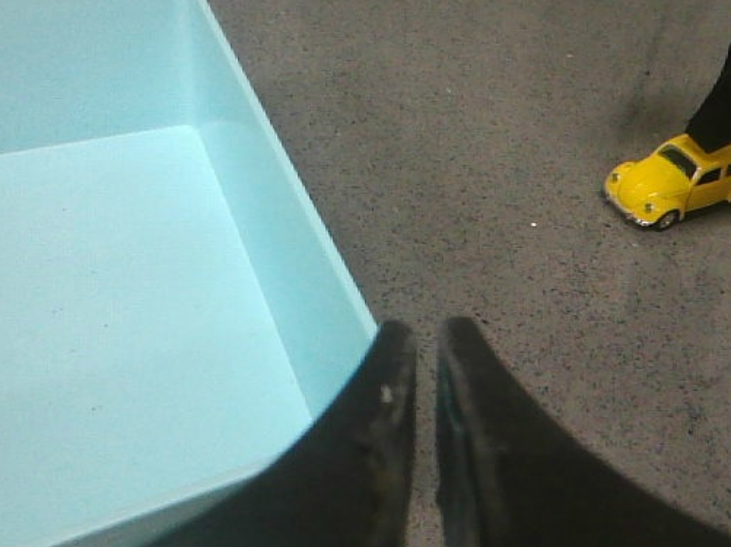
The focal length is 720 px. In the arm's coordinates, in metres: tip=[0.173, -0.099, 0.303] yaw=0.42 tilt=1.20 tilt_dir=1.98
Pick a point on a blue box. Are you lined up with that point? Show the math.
Blue box: pixel (164, 314)
Spot straight below the gripper: below the picture
Offset right in the picture ~ -0.117 m
Offset up in the picture ~ 0.169 m
Picture right, in the arm's axes = (cos(yaw), sin(yaw)) = (cos(0.42), sin(0.42)) = (0.913, 0.408)
Picture up, in the arm's axes = (-sin(yaw), cos(yaw)) = (-0.408, 0.913)
Move = offset right * picture right + offset up * picture up = -0.117 * (0.913, 0.408) + 0.169 * (-0.408, 0.913) = (-0.176, 0.107) m
New position = tip + move = (0.173, -0.099) + (-0.176, 0.107) = (-0.003, 0.008) m
Distance to move = sqrt((-0.176)**2 + 0.107**2) = 0.206 m
Lined up (within 0.02 m)? 0.206 >= 0.02, so no
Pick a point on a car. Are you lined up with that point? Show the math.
Car: pixel (679, 180)
Spot straight below the gripper: below the picture
Offset right in the picture ~ 0.171 m
Offset up in the picture ~ 0.280 m
Picture right, in the arm's axes = (cos(yaw), sin(yaw)) = (cos(0.42), sin(0.42)) = (0.913, 0.408)
Picture up, in the arm's axes = (-sin(yaw), cos(yaw)) = (-0.408, 0.913)
Move = offset right * picture right + offset up * picture up = 0.171 * (0.913, 0.408) + 0.280 * (-0.408, 0.913) = (0.042, 0.325) m
New position = tip + move = (0.173, -0.099) + (0.042, 0.325) = (0.215, 0.226) m
Distance to move = sqrt(0.042**2 + 0.325**2) = 0.328 m
Lined up (within 0.02 m)? 0.328 >= 0.02, so no
